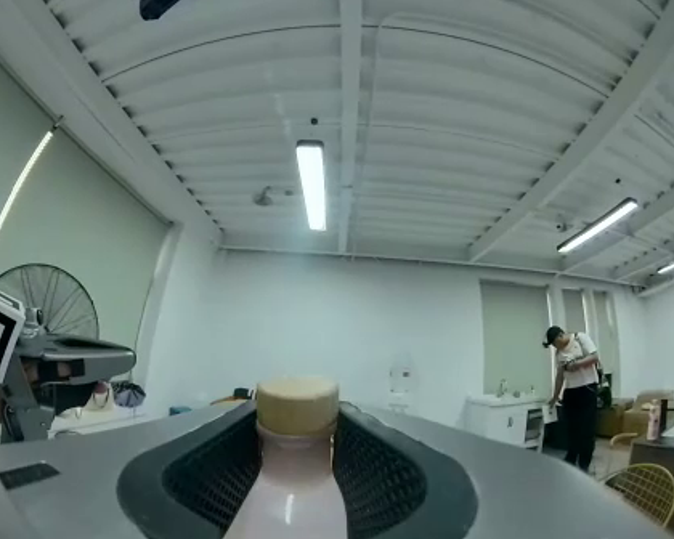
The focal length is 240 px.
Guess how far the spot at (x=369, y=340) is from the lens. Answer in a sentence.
The spot at (x=369, y=340) sits about 3.28 metres away.
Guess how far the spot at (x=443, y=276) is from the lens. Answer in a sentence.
The spot at (x=443, y=276) sits about 3.64 metres away.
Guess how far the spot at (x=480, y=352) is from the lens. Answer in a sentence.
The spot at (x=480, y=352) sits about 3.25 metres away.
